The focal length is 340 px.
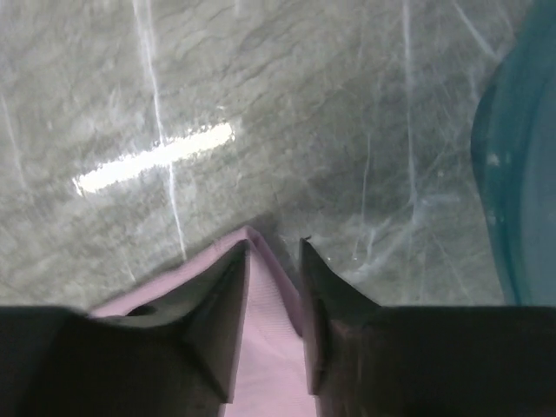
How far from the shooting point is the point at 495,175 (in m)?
0.157

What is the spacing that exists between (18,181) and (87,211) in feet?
0.121

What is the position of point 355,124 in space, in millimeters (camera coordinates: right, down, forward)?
(32, -37, 154)

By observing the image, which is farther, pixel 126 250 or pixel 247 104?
pixel 126 250

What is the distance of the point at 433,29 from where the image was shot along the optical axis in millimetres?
140

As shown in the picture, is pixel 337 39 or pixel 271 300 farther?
pixel 271 300

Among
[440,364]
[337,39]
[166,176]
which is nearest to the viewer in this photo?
[440,364]

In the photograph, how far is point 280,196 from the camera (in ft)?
0.547

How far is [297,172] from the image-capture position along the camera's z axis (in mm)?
162

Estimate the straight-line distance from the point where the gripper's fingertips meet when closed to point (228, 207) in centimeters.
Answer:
3.6

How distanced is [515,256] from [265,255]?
126 millimetres

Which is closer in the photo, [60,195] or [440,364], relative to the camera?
[440,364]

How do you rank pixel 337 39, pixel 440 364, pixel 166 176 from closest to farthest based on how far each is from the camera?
pixel 440 364
pixel 337 39
pixel 166 176

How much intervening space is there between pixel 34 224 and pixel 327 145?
159 millimetres

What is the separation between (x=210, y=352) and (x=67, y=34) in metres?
0.152

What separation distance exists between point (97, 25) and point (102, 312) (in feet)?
0.491

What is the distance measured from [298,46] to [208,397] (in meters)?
0.133

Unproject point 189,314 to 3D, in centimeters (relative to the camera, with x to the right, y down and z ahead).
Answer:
(-2.0, 2.3, 7.2)

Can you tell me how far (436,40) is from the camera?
14.1 cm

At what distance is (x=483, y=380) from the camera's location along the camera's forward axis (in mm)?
30

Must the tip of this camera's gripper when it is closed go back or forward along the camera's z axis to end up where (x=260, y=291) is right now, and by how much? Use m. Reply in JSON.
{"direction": "forward", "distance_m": 0.032}

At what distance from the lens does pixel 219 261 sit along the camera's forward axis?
0.119 m

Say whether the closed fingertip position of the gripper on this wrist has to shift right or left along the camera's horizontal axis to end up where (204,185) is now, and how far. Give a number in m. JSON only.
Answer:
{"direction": "left", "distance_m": 0.034}

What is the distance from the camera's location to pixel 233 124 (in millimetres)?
157

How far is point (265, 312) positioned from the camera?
186 mm

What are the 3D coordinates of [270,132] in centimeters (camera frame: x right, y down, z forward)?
(-0.7, -3.4, 15.7)

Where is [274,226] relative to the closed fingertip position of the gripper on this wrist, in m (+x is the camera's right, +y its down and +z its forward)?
(0.000, -0.009, 0.023)
